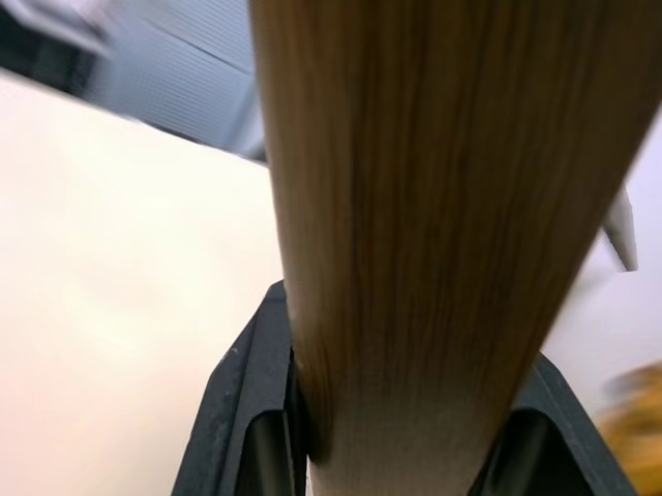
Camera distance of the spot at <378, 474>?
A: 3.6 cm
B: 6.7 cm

B

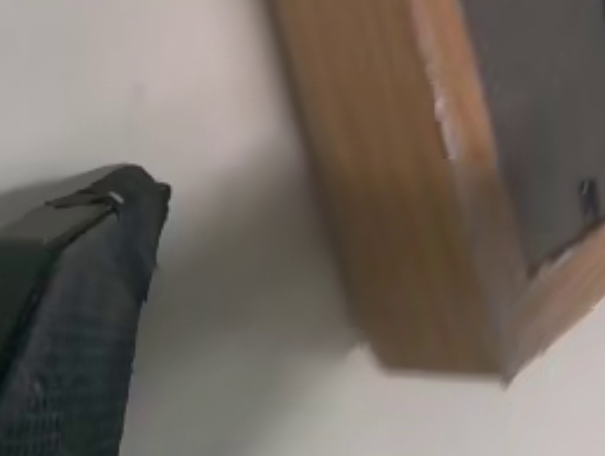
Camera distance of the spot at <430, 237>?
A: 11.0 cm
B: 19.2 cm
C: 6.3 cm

A

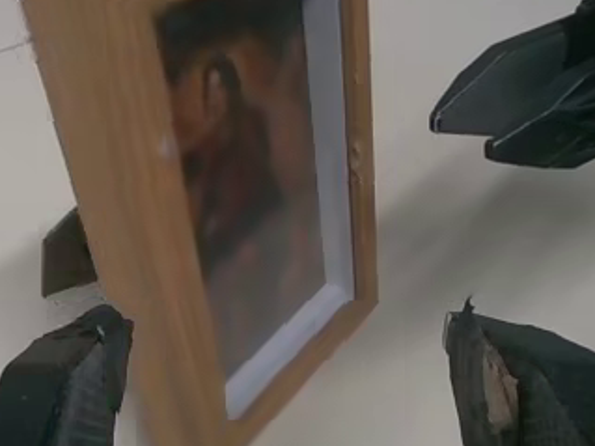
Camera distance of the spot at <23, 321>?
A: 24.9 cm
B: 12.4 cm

A

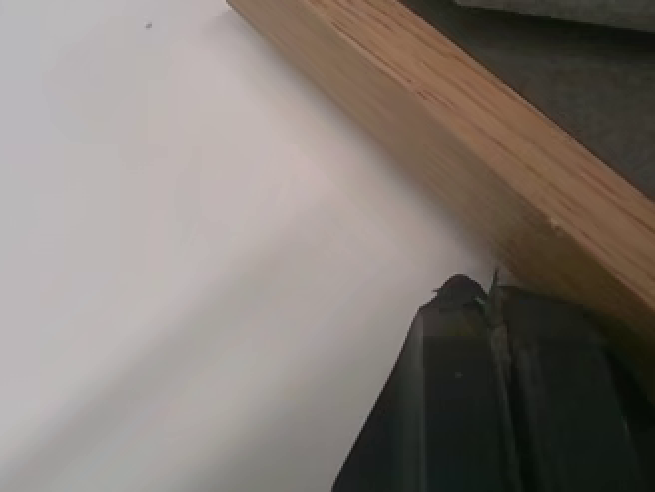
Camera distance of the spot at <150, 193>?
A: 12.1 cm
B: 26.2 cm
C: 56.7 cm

A

